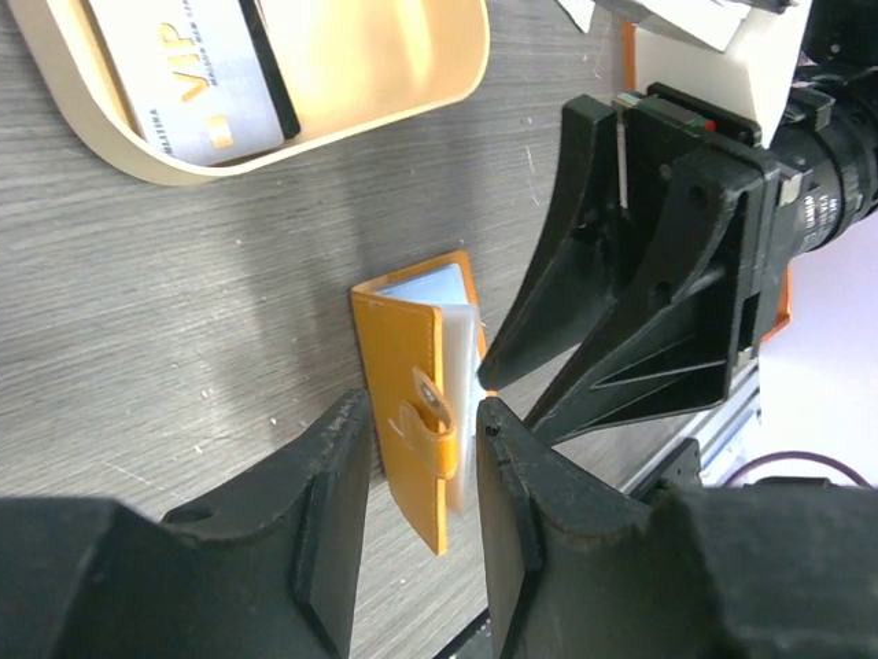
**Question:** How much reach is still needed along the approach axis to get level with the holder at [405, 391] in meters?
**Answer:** 0.059 metres

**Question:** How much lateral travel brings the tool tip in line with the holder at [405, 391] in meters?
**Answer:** 0.008 metres to the left

